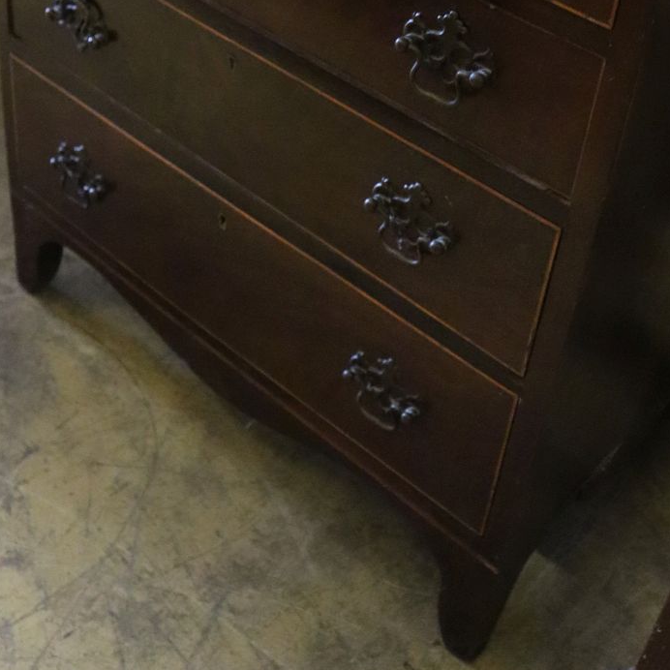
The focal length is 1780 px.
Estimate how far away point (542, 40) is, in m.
1.368
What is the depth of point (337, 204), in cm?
158.8
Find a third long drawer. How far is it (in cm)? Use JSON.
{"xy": [290, 144], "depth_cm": 160.3}
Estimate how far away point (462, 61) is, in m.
1.416
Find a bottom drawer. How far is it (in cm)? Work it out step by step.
Position in the image: (267, 302)
Endpoints: (12, 88), (495, 473)
Size in the image = √((495 - 12)² + (473 - 88)²) = 618 px
Actual size ≈ 59.8 cm
Distance from the camera = focal length × actual size / size in the image = 1780 × 59.8 / 618 = 172.2 cm
